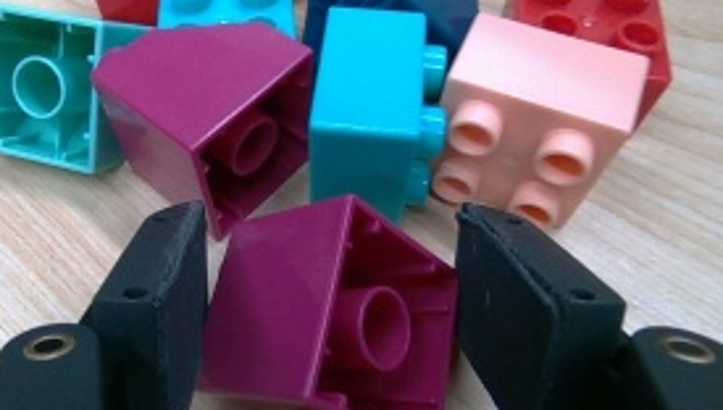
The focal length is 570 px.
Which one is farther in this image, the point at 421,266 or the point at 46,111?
the point at 46,111

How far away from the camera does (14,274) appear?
4.44 inches

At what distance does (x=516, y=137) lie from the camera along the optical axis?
0.359ft

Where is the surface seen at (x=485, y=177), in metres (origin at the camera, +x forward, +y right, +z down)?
(0.119, 0.024, -0.005)

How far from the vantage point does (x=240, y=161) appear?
0.113 m

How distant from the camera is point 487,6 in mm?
166

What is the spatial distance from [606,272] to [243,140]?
7.8cm

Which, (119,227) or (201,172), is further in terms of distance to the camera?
(119,227)

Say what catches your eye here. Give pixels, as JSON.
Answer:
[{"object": "magenta brick", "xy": [335, 319]}]

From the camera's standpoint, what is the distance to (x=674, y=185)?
136 millimetres

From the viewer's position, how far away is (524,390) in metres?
0.079

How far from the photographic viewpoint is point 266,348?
7.8cm

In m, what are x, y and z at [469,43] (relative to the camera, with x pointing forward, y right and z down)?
(0.111, 0.019, -0.030)

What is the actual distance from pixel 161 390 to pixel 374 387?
37mm

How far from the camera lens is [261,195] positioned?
4.92 inches

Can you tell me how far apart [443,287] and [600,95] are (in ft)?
0.141

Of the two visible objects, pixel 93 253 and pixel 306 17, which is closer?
pixel 93 253

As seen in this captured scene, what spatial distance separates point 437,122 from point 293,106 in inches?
1.27
